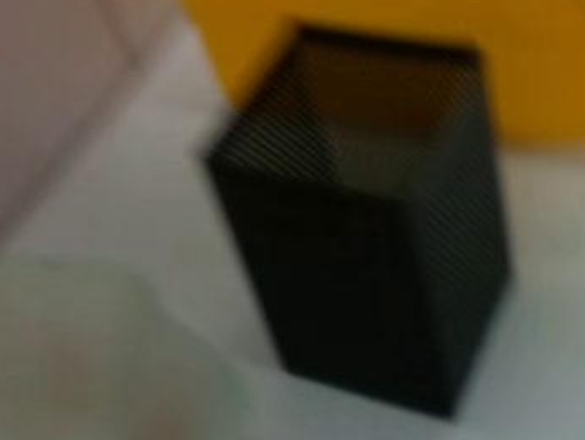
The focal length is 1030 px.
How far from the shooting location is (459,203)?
1.056 feet

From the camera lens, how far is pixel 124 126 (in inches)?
19.81

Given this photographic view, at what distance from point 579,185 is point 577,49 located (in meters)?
0.06

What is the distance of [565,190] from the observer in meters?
0.41

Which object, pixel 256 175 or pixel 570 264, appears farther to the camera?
pixel 570 264

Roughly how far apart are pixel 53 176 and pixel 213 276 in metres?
0.11

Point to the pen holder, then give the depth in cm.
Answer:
[372,229], 29.3 cm

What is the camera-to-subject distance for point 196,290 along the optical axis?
1.384 ft

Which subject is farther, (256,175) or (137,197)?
(137,197)

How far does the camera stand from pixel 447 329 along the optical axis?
331 millimetres

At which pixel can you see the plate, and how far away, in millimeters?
(53, 346), 378 millimeters

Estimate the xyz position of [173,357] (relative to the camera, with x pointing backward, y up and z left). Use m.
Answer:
(-0.346, -0.046, 0.039)

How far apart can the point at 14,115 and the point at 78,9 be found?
0.07m

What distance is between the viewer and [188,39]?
0.54 meters

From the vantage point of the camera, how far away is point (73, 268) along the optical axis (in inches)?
14.42

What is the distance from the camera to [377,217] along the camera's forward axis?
0.29 meters

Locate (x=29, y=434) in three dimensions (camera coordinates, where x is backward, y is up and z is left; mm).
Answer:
(-387, -78, 96)

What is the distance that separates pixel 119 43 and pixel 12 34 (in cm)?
7.5

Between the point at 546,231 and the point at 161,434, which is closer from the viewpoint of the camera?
the point at 161,434
